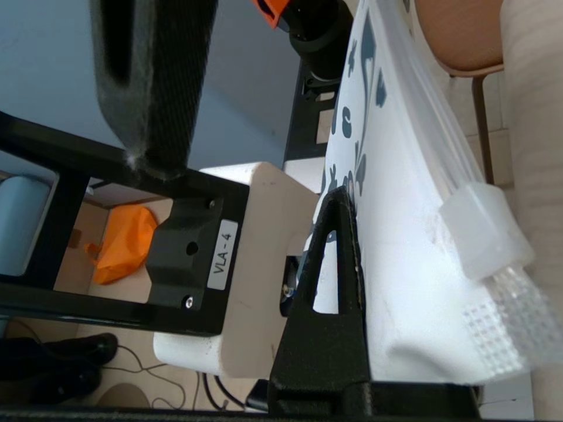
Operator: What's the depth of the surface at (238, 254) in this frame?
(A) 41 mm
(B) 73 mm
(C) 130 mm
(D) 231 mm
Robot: (D) 231 mm
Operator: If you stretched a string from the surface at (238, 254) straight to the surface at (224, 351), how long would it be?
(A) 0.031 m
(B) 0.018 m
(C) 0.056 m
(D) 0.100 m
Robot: (C) 0.056 m
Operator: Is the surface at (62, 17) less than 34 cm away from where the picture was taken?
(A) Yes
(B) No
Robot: (B) No
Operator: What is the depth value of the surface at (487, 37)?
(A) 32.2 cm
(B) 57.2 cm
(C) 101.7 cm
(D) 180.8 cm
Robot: (B) 57.2 cm
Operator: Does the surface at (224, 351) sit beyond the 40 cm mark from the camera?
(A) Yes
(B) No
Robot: (B) No
